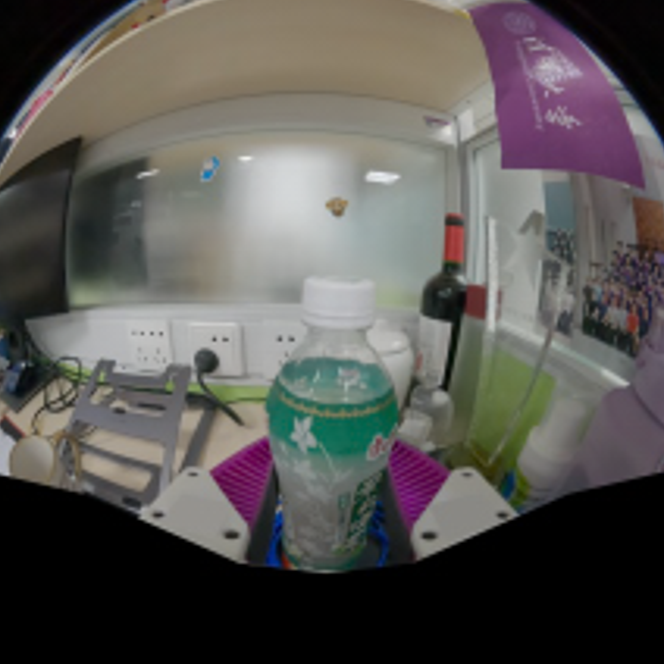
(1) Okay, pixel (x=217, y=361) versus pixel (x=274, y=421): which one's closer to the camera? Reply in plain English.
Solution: Looks like pixel (x=274, y=421).
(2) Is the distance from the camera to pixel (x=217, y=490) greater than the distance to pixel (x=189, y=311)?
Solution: no
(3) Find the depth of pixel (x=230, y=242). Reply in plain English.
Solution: Roughly 360 millimetres.
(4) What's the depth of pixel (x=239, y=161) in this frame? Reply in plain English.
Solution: Close to 322 millimetres.
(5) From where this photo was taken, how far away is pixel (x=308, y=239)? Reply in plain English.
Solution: 369 millimetres.
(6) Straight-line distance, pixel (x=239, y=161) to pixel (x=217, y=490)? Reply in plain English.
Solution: About 396 millimetres, straight-line.
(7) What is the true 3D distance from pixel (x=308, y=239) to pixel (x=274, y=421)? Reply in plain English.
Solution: Looks like 312 millimetres.
